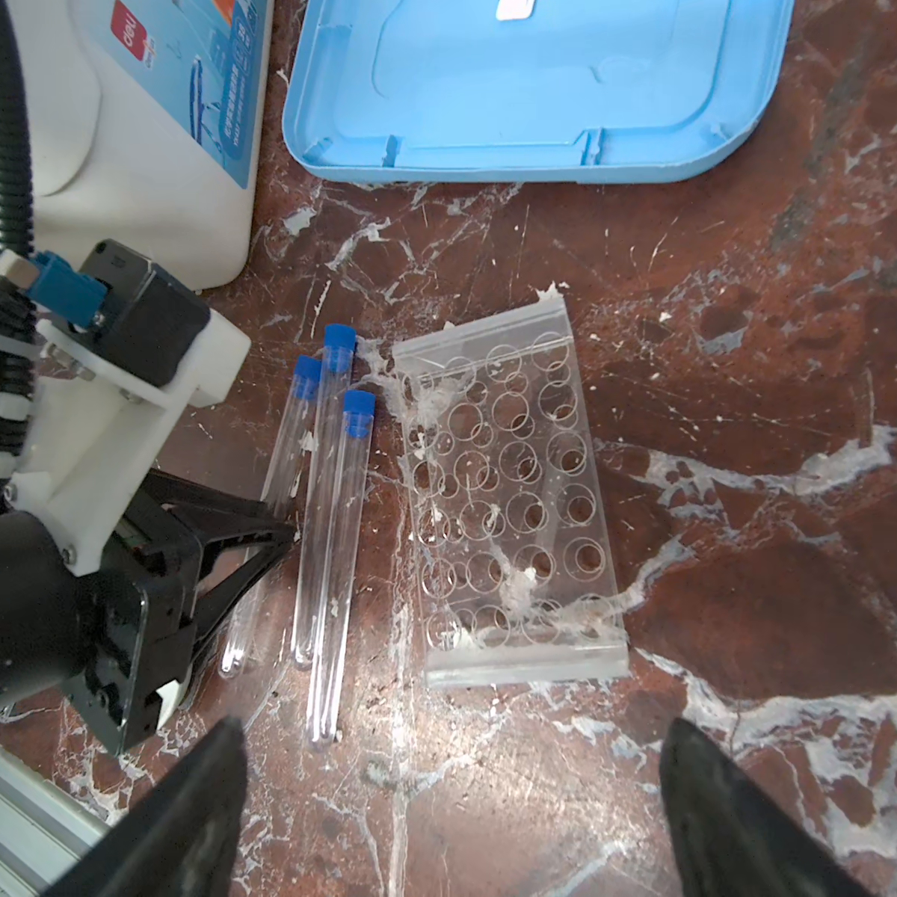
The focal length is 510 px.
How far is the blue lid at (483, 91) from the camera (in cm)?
25.9
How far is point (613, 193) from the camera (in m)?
0.235
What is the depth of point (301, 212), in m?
0.297
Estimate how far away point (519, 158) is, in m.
0.246
